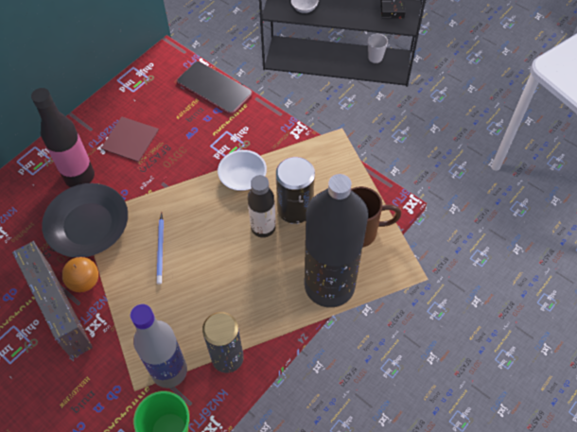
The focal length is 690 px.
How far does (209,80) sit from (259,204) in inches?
15.52

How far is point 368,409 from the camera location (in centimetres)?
184.8

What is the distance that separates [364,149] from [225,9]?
32.65 inches

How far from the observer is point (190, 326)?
1.15m

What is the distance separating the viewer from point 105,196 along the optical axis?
4.156 feet

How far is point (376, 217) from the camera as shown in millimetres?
1150

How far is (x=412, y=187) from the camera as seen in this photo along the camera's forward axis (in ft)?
7.27

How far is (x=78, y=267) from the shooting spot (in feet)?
3.75

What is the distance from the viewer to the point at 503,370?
74.93 inches

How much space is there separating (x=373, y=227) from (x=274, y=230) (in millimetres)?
181

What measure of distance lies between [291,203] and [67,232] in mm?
415

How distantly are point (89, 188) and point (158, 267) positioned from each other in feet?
0.71

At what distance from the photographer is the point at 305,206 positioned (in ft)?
3.94

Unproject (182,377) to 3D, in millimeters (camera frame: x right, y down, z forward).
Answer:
(-170, 258, 1087)

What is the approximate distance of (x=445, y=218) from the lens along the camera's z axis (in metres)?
2.15

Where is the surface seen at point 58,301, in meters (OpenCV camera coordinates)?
(-0.364, 0.135, 1.071)

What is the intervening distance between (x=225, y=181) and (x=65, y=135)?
29.6 cm

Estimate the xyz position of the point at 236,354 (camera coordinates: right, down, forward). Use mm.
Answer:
(-79, 212, 1050)
